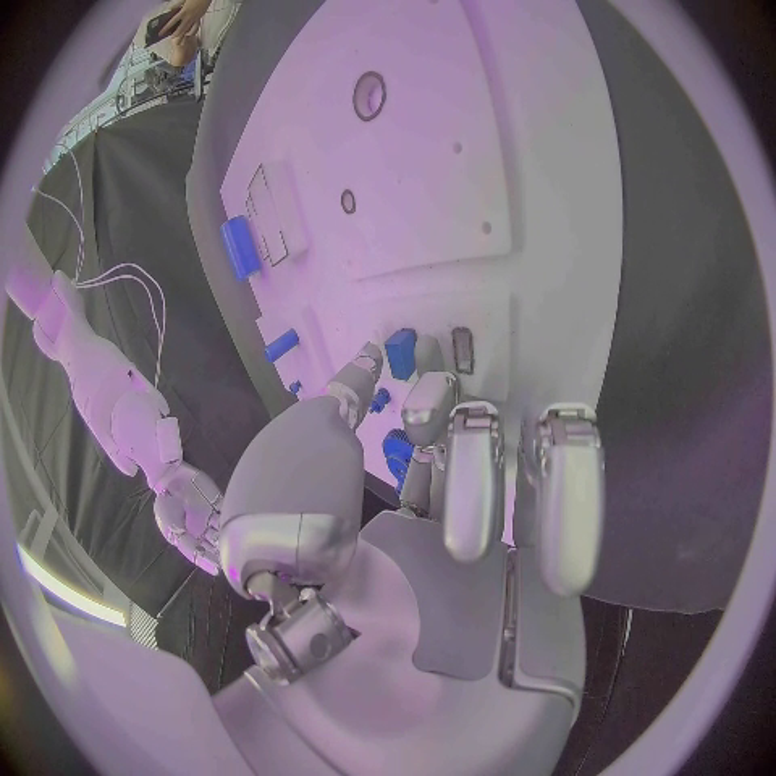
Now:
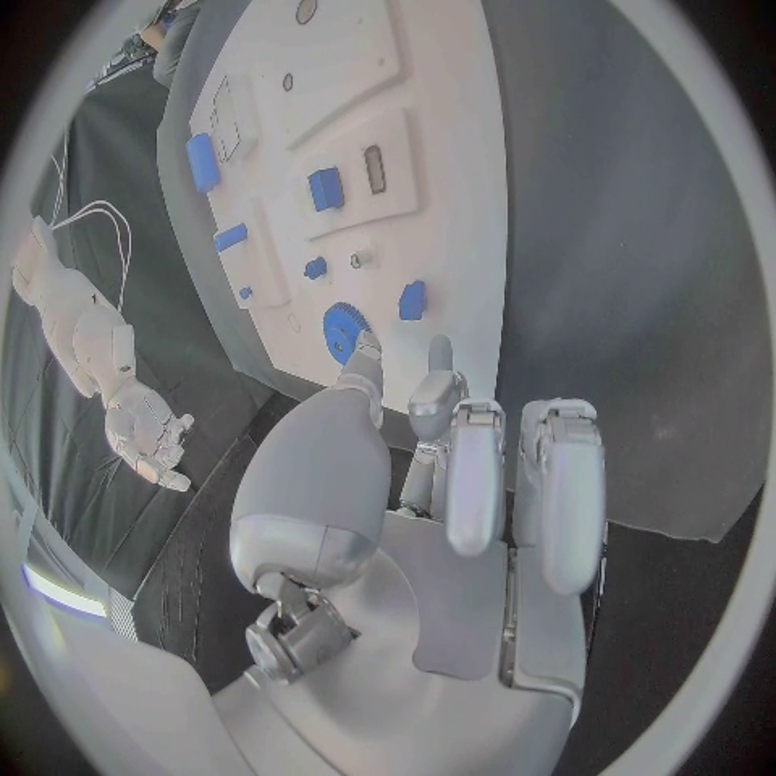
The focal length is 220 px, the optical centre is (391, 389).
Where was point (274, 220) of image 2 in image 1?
[331, 338]
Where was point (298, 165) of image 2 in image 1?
[365, 301]
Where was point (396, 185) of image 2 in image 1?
[491, 375]
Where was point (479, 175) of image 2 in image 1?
[578, 384]
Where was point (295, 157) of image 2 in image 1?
[360, 290]
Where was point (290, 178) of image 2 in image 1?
[353, 309]
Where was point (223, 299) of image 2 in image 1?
[266, 369]
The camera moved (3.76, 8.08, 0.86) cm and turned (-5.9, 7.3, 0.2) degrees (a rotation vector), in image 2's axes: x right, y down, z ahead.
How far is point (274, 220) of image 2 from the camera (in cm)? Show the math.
Match in image 1: (331, 338)
Lens distortion: too large to triangulate
Depth by eye ≈ 18.6 cm
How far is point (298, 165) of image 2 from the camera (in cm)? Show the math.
Match in image 1: (365, 301)
Lens distortion: too large to triangulate
Depth by eye ≈ 13.6 cm
